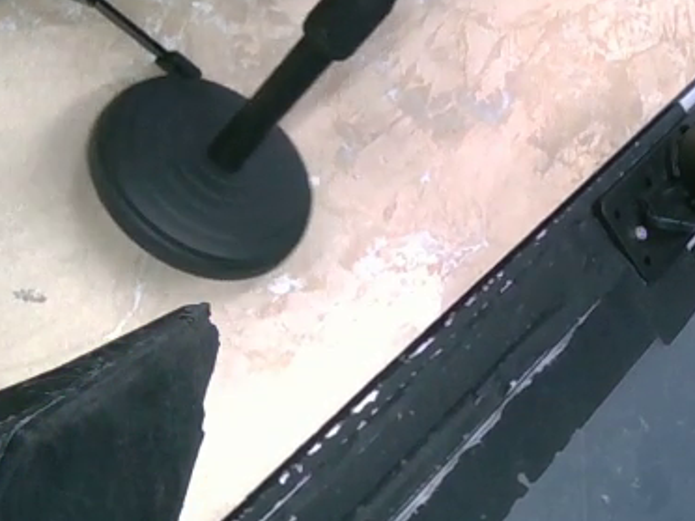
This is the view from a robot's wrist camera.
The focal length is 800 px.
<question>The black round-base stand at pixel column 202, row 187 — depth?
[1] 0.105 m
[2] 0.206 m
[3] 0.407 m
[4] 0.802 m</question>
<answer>3</answer>
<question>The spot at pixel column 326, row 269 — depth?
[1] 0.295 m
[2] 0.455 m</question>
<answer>2</answer>
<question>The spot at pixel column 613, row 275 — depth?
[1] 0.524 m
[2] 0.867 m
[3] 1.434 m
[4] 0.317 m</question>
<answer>1</answer>
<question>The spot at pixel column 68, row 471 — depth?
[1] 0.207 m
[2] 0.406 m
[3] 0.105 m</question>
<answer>3</answer>
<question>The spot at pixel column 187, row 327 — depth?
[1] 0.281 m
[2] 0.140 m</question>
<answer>2</answer>
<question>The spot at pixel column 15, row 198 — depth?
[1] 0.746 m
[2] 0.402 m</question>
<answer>2</answer>
